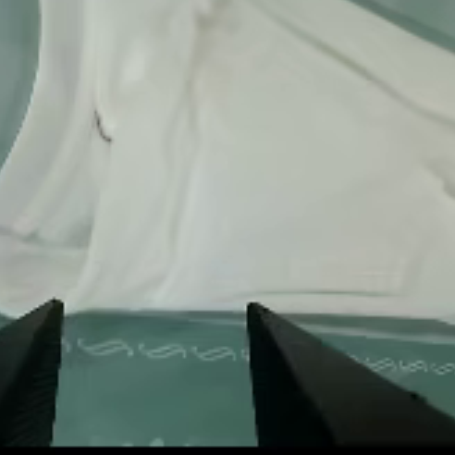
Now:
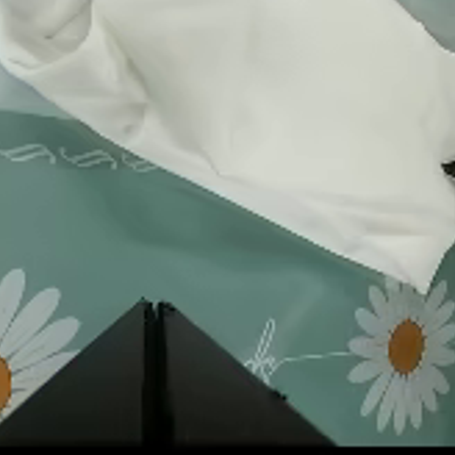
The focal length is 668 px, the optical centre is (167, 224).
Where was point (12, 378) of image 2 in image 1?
out of view
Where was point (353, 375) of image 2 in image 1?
out of view
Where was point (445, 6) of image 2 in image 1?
out of view
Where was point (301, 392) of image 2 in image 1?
out of view
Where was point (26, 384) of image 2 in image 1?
out of view
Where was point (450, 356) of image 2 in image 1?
out of view
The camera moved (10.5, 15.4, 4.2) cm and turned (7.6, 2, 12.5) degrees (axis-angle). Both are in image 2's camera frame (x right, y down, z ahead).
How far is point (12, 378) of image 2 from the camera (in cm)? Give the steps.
In image 1: out of view, so can't triangulate
Depth ~ 32.3 cm
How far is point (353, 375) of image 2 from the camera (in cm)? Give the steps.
In image 1: out of view, so can't triangulate
Depth ~ 45.1 cm
